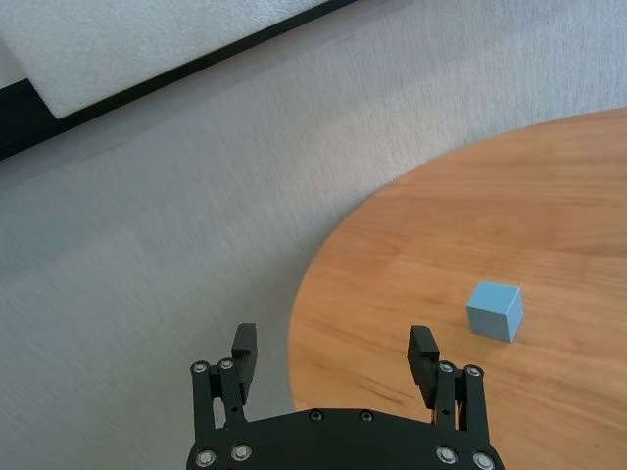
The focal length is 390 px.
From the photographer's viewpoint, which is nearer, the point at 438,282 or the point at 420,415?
the point at 420,415

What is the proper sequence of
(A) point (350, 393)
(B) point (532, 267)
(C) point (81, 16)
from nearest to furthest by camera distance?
(A) point (350, 393)
(B) point (532, 267)
(C) point (81, 16)

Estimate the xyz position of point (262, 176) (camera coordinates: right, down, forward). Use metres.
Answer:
(-0.061, -0.081, 0.500)

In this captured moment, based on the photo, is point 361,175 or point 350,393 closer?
point 350,393

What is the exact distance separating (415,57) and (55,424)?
2.301 feet

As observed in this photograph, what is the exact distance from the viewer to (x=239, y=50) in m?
0.415

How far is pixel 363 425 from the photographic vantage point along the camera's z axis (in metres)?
0.106

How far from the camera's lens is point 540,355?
267 millimetres

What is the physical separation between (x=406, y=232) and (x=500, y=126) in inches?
11.54

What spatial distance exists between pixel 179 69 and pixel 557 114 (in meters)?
0.592

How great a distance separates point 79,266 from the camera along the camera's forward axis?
462 millimetres

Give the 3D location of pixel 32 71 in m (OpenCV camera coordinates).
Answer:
(-0.262, -0.159, 0.361)

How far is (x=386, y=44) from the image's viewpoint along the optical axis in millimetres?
489

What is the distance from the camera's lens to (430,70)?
52.4cm

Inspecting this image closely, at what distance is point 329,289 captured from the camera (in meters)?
0.415

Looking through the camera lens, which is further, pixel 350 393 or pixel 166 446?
pixel 166 446

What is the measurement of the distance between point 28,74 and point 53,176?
0.105 m

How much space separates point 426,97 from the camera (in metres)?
0.538

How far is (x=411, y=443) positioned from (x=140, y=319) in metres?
0.490

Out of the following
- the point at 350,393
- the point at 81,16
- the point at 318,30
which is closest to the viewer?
the point at 350,393

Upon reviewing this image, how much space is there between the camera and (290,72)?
1.518 ft

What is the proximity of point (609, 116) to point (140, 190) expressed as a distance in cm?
59.7

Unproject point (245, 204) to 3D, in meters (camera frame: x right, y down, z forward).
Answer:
(-0.084, -0.046, 0.507)
